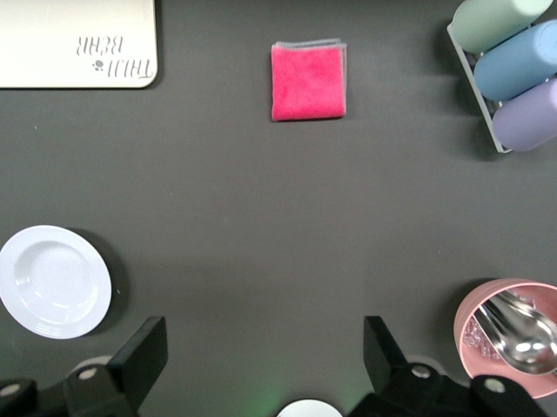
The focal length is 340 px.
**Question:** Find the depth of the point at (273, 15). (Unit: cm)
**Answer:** 54.5 centimeters or so.

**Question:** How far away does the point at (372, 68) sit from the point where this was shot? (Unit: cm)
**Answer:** Estimated at 54.8 centimeters.

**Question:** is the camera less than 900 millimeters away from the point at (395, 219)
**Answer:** yes

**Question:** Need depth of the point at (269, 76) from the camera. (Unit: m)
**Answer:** Close to 0.562 meters.

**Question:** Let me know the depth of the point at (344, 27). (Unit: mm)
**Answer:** The depth is 541 millimeters.

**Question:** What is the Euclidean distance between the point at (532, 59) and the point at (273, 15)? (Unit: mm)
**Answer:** Roughly 371 millimeters.

